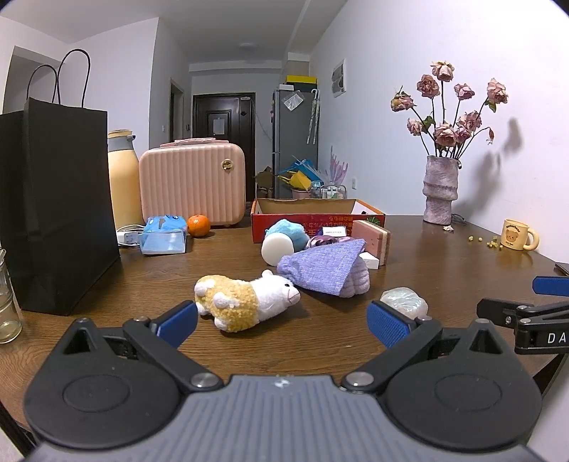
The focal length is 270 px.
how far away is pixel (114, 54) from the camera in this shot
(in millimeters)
about 2031 millimeters
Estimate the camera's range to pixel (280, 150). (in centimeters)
about 314 centimeters
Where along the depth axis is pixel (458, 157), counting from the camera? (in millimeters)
about 749 millimeters
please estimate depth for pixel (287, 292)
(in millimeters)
about 328 millimeters
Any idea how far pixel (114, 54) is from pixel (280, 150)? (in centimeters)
about 243 centimeters
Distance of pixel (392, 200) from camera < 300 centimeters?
yes
